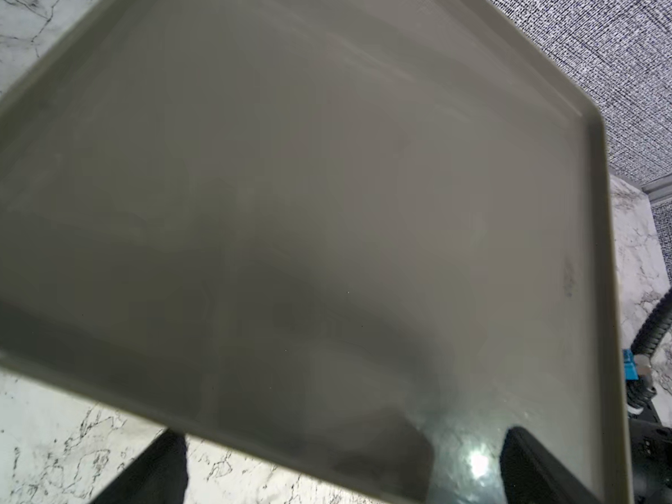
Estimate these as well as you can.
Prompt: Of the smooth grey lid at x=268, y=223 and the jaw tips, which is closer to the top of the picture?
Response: The smooth grey lid at x=268, y=223.

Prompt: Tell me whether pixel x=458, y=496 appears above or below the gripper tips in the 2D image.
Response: Below.

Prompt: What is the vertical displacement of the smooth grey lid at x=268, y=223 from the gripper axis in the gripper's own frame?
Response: 4.1 centimetres up.

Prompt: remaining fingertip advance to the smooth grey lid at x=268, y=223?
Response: 3.3 centimetres.

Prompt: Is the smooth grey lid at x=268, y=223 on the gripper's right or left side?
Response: Left.

